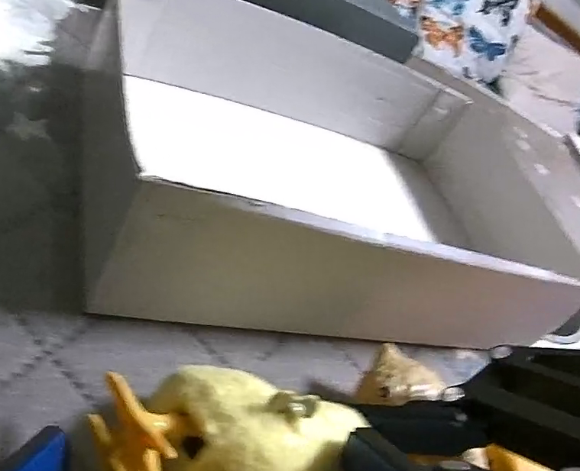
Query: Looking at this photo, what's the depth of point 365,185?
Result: Approximately 36.1 centimetres.
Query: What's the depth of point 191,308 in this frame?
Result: It's about 20.8 centimetres away.
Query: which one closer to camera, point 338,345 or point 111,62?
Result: Point 111,62 is closer to the camera.
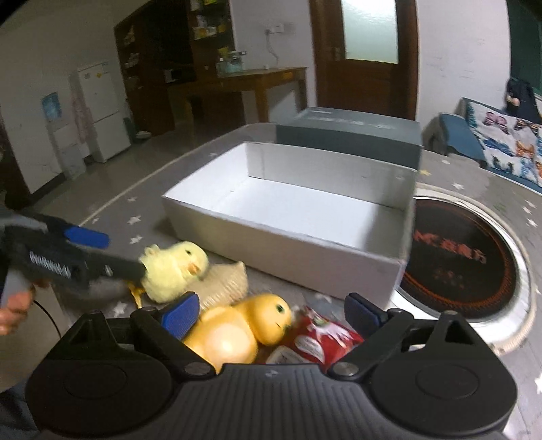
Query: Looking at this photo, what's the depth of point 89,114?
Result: Approximately 234.0 centimetres.
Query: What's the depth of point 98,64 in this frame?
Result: It's about 210.1 centimetres away.
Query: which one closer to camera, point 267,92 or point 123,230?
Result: Point 123,230 is closer to the camera.
